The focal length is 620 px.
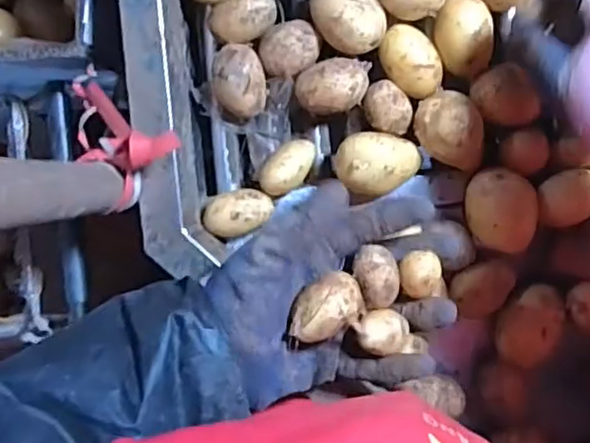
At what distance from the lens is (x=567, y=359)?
1.423 feet

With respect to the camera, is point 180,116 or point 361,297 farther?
point 180,116

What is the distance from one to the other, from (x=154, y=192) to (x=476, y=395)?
0.271 meters

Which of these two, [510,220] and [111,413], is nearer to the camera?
[111,413]

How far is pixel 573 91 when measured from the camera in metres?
0.301

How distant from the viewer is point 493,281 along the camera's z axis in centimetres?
42.6

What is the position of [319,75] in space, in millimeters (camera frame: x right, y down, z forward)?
(17, -96, 406)

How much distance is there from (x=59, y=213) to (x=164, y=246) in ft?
0.326

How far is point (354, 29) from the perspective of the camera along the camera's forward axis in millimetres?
398

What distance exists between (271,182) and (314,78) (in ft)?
0.249

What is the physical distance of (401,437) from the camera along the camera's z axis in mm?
290

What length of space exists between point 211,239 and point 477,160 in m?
0.186

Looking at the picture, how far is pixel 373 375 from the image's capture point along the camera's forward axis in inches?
14.96

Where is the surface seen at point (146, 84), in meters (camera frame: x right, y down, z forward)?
(-0.089, -0.086, 0.402)

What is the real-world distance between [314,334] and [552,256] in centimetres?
19.5

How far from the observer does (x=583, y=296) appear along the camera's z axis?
0.419 m

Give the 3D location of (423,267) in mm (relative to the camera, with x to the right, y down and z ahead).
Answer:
(76, 27, 366)

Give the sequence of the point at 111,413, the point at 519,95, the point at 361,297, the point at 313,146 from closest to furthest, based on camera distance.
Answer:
the point at 111,413, the point at 361,297, the point at 519,95, the point at 313,146

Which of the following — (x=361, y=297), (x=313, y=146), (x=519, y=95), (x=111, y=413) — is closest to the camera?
(x=111, y=413)

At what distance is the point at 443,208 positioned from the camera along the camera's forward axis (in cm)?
44.2

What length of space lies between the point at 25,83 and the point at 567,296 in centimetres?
44.4

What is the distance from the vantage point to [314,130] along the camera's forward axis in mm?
450
